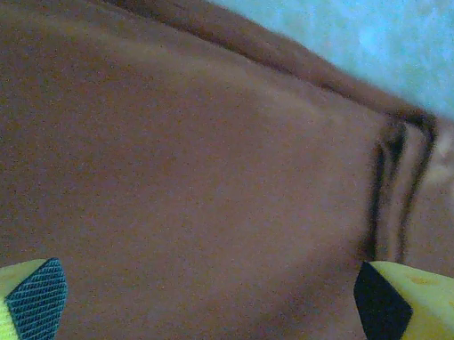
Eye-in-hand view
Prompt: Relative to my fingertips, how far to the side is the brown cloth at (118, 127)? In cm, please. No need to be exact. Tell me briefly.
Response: 5 centimetres to the left, approximately.

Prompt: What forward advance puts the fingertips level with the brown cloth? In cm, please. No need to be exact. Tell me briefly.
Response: I'd say 9 centimetres.

